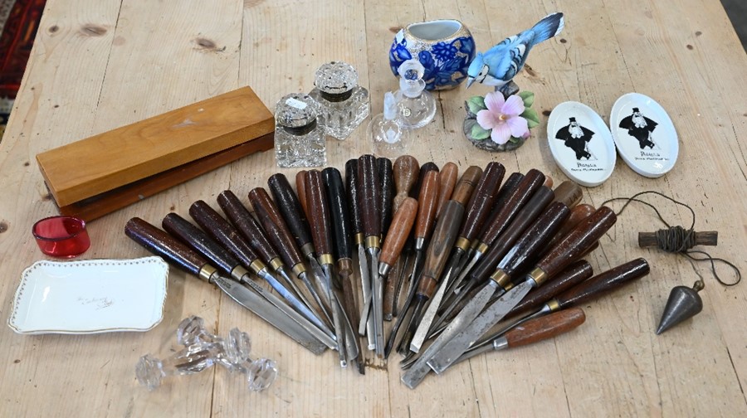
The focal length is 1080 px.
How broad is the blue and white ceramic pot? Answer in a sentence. The span of the blue and white ceramic pot from edge to edge is 10 cm.
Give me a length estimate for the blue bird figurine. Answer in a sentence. The true length of the blue bird figurine, not its pixel size, is 14 cm.
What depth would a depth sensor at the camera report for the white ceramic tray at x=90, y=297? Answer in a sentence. The distance from the camera to the white ceramic tray at x=90, y=297 is 119 cm.
